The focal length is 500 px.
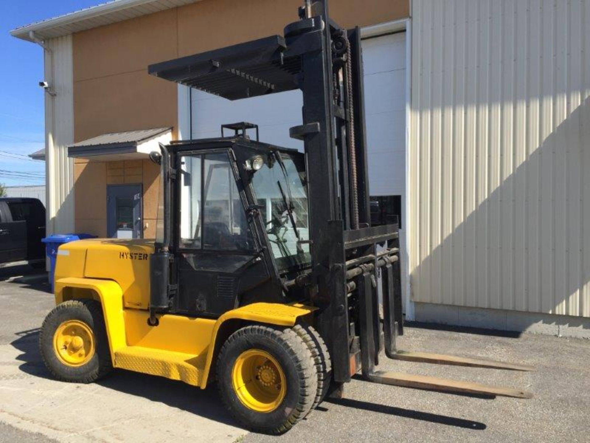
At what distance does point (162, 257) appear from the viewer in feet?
15.2

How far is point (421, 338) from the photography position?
7062 millimetres

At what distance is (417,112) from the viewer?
8023 millimetres

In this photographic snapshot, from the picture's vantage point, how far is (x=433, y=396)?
4855 mm

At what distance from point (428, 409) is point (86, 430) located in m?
2.97

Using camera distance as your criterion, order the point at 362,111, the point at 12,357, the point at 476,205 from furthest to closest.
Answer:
the point at 476,205, the point at 12,357, the point at 362,111

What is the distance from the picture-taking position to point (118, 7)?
10.7m

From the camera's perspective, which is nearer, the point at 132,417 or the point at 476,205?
the point at 132,417

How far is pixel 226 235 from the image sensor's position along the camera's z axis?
446 cm

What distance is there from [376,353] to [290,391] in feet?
3.32

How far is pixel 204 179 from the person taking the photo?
14.8 ft

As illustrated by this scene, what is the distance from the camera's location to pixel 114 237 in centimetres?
1138

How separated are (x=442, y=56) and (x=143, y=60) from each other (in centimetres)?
670

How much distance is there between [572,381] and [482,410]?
60.1 inches

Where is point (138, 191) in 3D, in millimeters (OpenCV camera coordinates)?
(-3507, -663, 11094)

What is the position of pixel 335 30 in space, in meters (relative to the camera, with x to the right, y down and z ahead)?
(0.36, -1.70, 4.42)

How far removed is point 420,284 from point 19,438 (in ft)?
19.3

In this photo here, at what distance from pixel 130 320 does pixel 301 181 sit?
222cm

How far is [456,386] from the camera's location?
387 centimetres

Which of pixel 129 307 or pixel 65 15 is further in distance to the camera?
pixel 65 15

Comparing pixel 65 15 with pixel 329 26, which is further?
pixel 65 15

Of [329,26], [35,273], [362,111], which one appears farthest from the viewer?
[35,273]

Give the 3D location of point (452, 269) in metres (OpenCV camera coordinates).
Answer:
(2.47, 0.75, 7.77)
